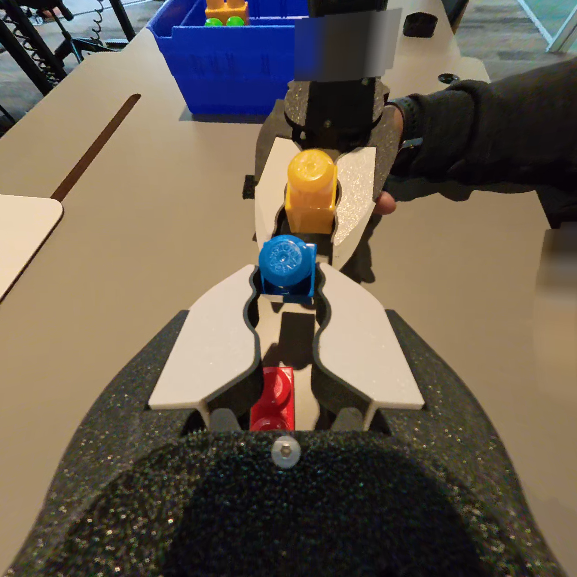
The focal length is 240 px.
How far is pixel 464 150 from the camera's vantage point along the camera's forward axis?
26.2cm

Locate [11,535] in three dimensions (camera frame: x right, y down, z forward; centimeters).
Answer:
(-19.0, 17.0, 16.7)

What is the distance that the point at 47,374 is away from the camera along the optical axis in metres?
0.215

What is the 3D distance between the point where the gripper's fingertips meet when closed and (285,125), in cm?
11.8

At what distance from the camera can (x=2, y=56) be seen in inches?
94.04

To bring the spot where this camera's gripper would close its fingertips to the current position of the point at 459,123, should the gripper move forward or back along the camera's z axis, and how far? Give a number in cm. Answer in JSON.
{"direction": "forward", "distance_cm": 10.3}

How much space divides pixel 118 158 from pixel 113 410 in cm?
41.1

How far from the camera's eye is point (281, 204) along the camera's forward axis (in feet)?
0.563

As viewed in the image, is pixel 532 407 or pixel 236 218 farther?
pixel 236 218

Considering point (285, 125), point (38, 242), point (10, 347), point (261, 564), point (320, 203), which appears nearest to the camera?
point (261, 564)

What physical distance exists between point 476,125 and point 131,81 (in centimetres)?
56.0

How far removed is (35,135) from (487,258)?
65.1 cm

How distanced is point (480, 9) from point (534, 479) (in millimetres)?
4022

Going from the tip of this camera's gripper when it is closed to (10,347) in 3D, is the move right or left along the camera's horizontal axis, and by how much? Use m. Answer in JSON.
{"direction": "left", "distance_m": 0.260}

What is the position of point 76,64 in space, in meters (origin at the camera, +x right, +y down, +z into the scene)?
(-1.904, -2.012, 2.171)

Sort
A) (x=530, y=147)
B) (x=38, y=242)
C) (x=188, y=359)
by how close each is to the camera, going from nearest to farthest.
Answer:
(x=188, y=359), (x=530, y=147), (x=38, y=242)

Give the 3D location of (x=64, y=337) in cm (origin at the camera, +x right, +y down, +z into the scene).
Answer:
(-21.3, 4.6, 23.0)

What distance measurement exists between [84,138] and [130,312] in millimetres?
326

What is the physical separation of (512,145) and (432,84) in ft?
0.776

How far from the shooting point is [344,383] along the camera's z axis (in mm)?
68

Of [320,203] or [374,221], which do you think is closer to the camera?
[320,203]

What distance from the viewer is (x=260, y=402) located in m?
0.167

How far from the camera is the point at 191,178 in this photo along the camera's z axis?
0.323 m

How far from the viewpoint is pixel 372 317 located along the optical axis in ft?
0.303

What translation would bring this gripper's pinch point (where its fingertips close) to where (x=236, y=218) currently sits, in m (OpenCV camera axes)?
(-0.062, -0.074, 0.145)

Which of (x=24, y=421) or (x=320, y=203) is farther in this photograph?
(x=24, y=421)

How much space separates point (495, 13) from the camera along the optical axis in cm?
233.9
